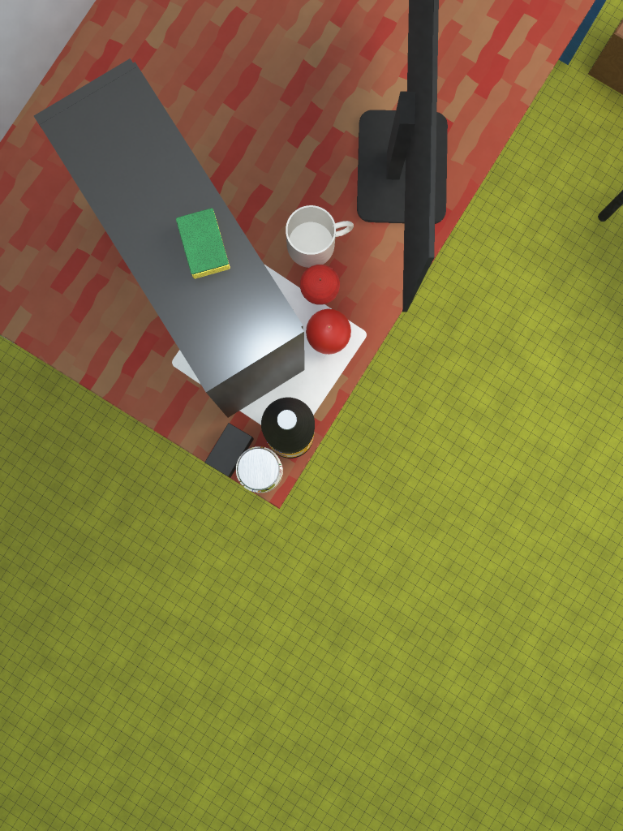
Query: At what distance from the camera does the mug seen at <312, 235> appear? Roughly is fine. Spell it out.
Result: six feet
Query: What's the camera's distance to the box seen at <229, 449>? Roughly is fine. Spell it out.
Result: six feet
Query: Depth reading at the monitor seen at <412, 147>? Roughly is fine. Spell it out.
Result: five feet
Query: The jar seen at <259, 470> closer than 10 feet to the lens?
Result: yes
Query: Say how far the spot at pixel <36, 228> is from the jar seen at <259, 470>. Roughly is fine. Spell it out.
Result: two feet
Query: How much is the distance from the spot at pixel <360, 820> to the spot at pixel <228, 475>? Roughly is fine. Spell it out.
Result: four feet
